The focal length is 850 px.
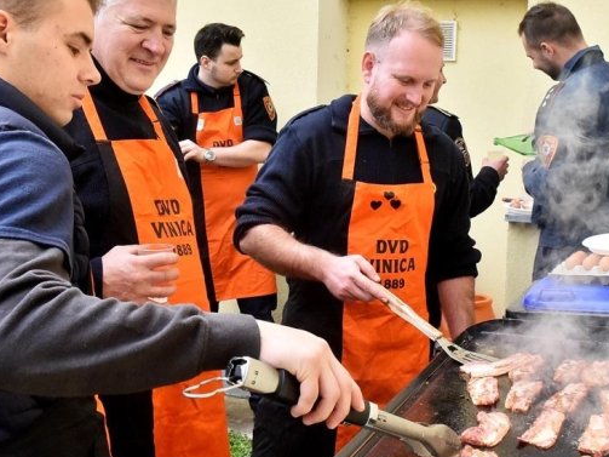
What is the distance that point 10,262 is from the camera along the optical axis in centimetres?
133

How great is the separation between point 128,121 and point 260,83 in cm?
324

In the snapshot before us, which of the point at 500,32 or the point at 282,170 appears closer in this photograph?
the point at 282,170

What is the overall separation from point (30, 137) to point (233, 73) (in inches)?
170

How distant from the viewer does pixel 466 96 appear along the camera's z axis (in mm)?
5936

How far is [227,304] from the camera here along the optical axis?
678 cm

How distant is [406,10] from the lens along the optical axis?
10.3ft

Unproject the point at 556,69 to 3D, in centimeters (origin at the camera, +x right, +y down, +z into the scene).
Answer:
(145, -92, 488)

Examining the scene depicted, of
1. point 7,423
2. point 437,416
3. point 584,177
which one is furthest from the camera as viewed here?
point 584,177

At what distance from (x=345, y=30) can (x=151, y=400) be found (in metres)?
4.22

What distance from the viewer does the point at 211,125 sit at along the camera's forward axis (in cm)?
587

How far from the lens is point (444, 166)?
10.9 feet

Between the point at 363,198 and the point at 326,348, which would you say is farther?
the point at 363,198

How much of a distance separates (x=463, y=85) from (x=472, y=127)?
0.30 meters

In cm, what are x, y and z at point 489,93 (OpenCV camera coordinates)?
(129, -93, 587)

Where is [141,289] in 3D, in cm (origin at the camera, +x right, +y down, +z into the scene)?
(-45, 17, 233)

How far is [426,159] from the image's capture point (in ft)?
10.7

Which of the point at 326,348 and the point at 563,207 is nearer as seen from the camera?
the point at 326,348

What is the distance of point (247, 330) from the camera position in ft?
4.79

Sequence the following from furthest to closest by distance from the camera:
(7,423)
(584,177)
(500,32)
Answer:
1. (500,32)
2. (584,177)
3. (7,423)

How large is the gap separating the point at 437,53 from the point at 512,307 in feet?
3.34

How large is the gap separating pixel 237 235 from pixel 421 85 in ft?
2.91

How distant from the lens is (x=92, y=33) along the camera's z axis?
1885 mm
